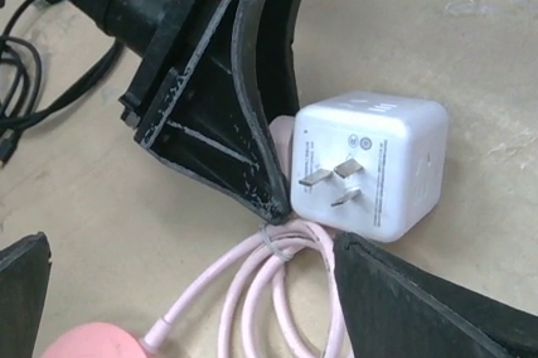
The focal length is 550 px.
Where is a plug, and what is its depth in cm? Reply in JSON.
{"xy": [368, 135], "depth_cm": 23.8}
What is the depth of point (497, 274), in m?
0.253
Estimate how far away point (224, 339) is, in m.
0.303
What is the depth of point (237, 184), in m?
0.281
